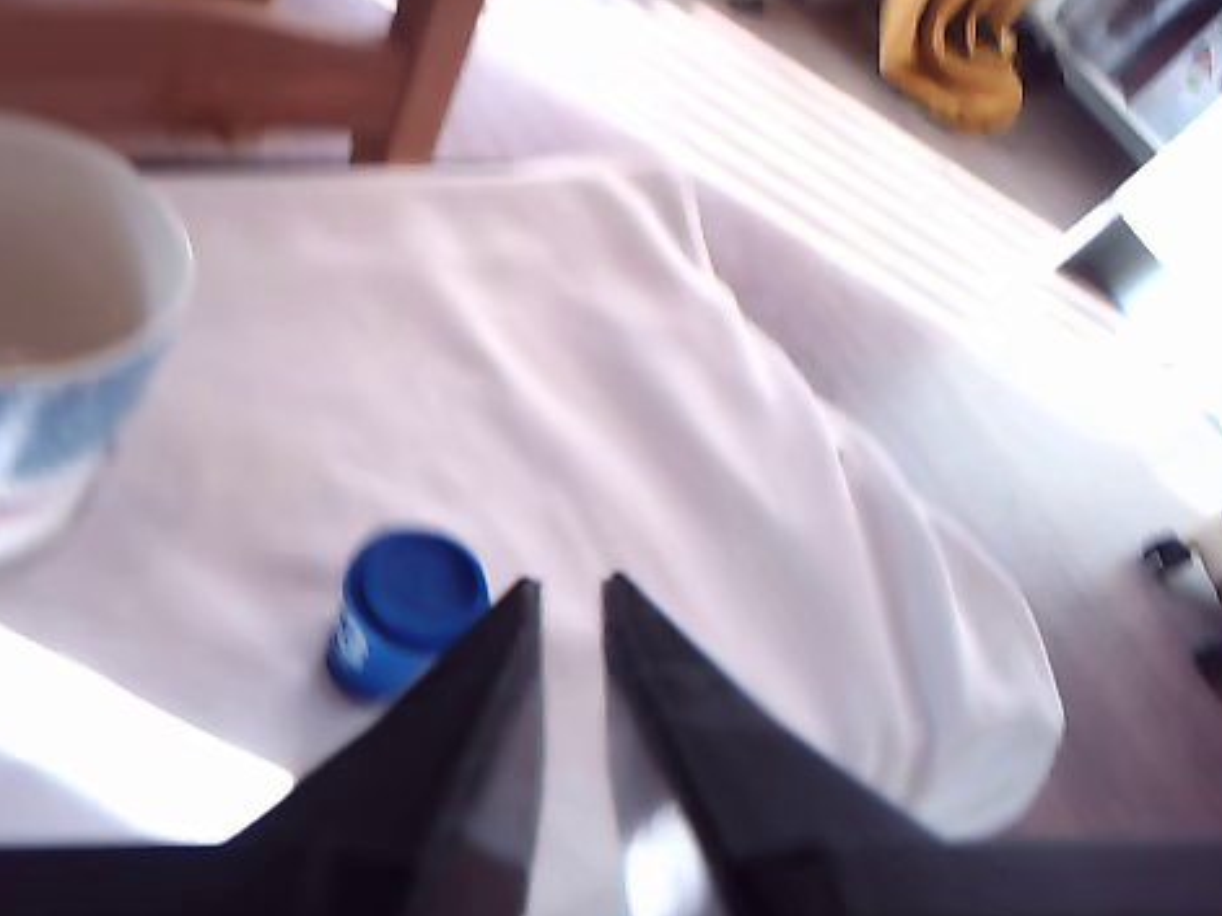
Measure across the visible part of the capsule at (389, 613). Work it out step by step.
Real size ≈ 4.6 cm
Opposite edges: (330, 674), (460, 543)
Size in pixels = sqrt((460 - 330)^2 + (674 - 543)^2) = 185 px
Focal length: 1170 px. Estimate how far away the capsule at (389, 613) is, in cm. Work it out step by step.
Distance = focal length * real size / size in pixels = 1170 * 4.6 / 185 = 29.1 cm
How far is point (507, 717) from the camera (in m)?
0.10
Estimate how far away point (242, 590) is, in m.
0.30
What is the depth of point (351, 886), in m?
0.06
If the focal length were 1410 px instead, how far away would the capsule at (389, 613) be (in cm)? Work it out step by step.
Distance = focal length * real size / size in pixels = 1410 * 4.6 / 185 = 35.1 cm
